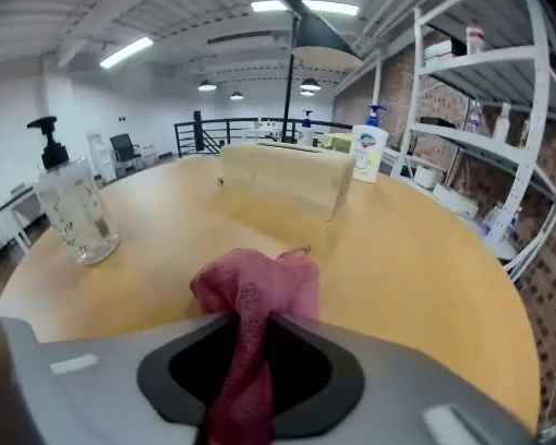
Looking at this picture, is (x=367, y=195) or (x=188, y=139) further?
(x=188, y=139)

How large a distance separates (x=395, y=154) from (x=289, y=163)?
1.693 meters

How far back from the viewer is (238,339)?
8.6 centimetres

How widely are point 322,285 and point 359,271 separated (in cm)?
4.2

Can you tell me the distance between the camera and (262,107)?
4550 mm

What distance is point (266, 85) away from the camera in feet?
13.870

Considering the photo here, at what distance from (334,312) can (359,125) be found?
0.454 meters

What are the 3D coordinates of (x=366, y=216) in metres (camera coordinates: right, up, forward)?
(0.130, 0.010, 0.230)

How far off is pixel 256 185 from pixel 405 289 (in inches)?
9.46

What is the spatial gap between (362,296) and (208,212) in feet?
0.652

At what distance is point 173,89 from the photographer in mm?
3485

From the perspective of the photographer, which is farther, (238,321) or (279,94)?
(279,94)

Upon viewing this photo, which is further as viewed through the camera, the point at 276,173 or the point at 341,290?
the point at 276,173

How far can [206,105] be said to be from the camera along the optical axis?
14.578 feet

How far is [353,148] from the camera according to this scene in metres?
0.411

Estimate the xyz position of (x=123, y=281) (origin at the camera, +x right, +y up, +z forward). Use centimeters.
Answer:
(-13.5, -5.2, 10.3)

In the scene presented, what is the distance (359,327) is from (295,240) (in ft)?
0.327

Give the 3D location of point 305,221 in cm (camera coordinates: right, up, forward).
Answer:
(3.5, 0.1, 20.5)

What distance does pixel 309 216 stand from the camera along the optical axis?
0.217m

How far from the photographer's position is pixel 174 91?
3.528 metres

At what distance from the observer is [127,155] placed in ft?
8.642

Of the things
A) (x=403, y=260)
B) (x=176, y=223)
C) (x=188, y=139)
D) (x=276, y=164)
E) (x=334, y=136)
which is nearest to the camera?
(x=403, y=260)

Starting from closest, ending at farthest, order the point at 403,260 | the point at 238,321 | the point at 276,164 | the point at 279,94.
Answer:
the point at 238,321, the point at 403,260, the point at 276,164, the point at 279,94
